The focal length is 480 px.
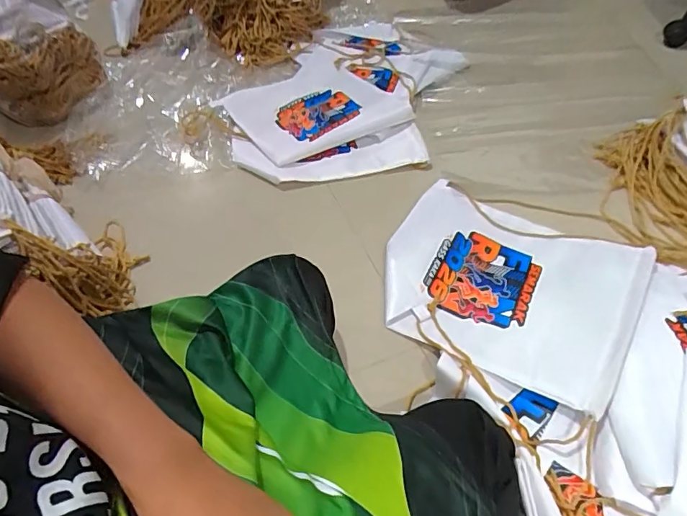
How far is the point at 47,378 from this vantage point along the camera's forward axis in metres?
0.334

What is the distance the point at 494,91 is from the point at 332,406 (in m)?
0.793

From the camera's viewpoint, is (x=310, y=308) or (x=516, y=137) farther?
(x=516, y=137)

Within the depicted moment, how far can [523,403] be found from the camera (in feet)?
2.113

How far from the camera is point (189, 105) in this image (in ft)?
3.300

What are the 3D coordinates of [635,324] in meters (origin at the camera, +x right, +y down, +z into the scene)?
(0.404, 0.092, 0.668)

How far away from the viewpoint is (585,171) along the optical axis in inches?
36.51

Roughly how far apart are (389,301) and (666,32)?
1060 millimetres

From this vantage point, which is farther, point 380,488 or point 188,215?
point 188,215

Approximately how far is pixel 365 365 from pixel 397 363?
47mm

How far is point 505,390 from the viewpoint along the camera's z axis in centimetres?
65.4

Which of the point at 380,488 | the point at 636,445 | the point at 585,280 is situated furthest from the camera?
the point at 585,280

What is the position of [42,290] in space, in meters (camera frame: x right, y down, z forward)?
(-0.238, 0.026, 0.382)

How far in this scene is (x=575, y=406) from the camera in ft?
2.003

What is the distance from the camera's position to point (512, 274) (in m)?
0.773

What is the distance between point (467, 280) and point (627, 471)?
328 millimetres

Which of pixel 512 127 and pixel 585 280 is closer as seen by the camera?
pixel 585 280

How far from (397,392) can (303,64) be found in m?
0.795

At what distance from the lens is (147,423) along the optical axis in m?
0.335

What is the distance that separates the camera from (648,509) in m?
0.540

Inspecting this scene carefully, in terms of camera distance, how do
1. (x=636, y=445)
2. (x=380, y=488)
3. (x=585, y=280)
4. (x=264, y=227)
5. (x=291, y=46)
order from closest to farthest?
(x=380, y=488), (x=636, y=445), (x=585, y=280), (x=264, y=227), (x=291, y=46)

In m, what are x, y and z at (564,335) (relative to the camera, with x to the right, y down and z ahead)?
(0.309, 0.108, 0.677)

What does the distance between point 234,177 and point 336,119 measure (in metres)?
0.234
